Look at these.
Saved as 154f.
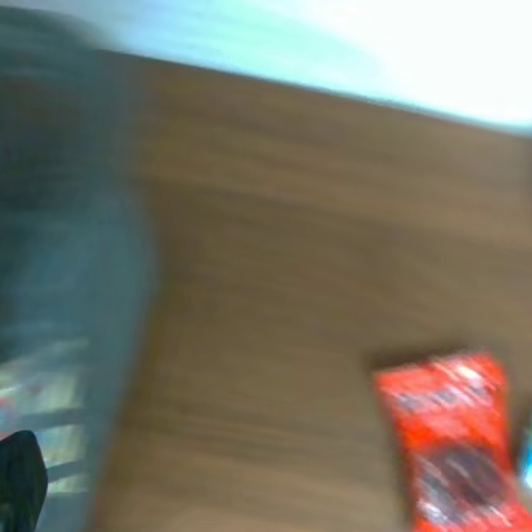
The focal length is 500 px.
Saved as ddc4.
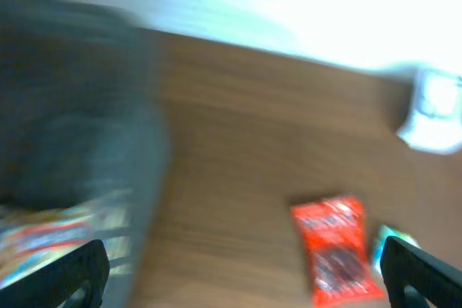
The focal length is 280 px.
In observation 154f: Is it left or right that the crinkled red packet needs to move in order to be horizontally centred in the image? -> left
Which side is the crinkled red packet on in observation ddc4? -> right
